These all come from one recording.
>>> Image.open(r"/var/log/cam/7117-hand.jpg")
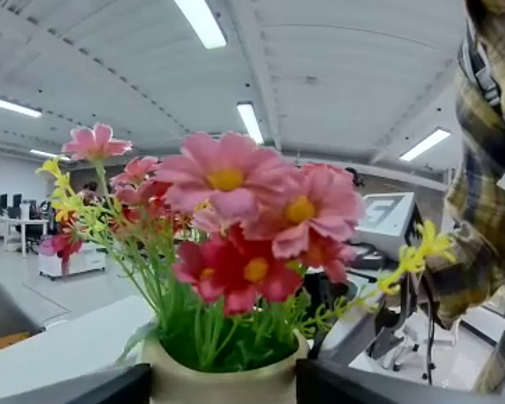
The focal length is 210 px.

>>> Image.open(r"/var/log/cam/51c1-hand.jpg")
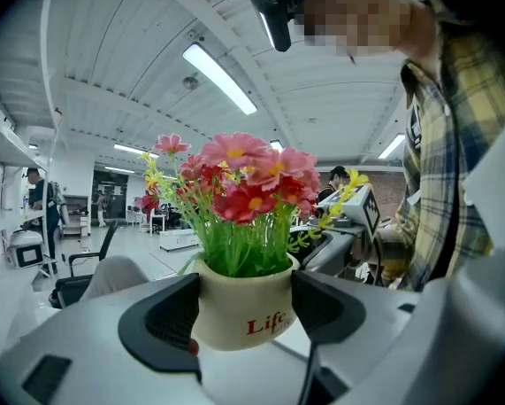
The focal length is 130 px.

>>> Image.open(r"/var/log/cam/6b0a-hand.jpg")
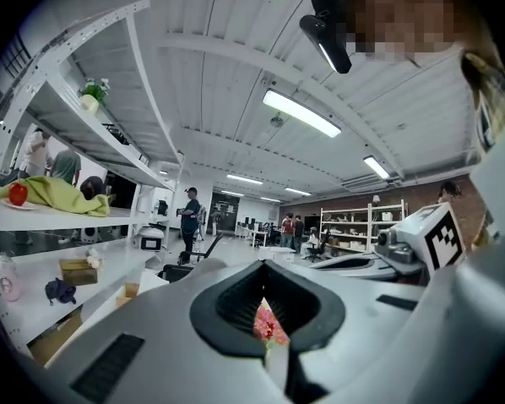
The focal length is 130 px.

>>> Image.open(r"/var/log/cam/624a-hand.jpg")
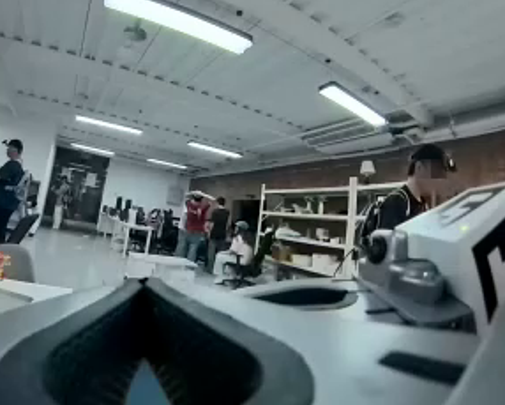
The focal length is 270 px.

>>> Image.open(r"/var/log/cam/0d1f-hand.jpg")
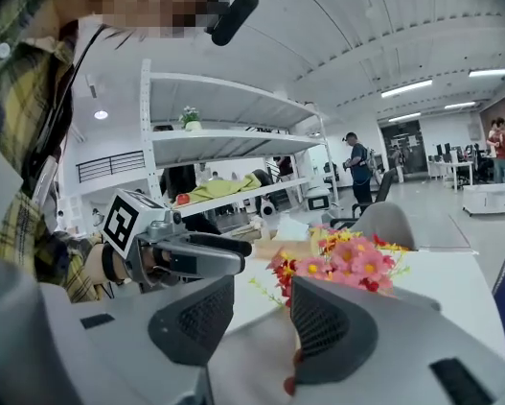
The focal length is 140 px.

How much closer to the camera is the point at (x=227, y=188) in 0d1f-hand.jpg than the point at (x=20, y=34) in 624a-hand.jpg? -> 0.84 m.
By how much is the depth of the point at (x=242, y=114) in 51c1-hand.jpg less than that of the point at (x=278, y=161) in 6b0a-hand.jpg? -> 0.77 m.
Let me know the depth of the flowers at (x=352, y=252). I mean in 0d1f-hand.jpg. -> 0.12 m.
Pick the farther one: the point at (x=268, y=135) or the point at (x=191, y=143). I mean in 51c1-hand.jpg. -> The point at (x=191, y=143).
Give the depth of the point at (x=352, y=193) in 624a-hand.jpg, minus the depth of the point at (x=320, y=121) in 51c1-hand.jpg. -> 1.75 m.
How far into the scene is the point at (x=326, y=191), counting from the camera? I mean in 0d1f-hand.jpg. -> 1.52 m.
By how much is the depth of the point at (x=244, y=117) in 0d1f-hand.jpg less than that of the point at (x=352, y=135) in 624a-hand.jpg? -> 2.76 m.
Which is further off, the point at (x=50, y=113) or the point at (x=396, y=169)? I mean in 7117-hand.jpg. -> The point at (x=396, y=169).
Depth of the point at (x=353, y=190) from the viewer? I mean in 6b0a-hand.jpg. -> 3.63 m.
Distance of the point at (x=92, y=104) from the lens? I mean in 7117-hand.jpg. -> 3.02 m.
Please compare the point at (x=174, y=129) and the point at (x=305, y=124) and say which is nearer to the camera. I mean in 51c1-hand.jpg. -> The point at (x=305, y=124).
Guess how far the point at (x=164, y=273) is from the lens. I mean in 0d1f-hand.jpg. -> 0.14 m.
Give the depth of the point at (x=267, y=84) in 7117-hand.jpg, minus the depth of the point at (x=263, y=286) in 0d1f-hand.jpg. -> 2.32 m.
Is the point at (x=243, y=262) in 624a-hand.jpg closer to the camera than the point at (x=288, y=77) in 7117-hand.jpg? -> No.
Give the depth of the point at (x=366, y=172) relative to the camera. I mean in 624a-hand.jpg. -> 4.11 m.
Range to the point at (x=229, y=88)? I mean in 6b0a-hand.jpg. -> 1.47 m.
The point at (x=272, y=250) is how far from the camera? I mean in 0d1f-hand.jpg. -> 0.53 m.
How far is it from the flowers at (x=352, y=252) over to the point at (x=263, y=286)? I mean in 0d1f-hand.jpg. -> 0.33 m.
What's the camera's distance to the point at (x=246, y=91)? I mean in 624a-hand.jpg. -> 3.50 m.
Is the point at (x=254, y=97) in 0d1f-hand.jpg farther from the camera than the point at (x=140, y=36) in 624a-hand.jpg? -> No.
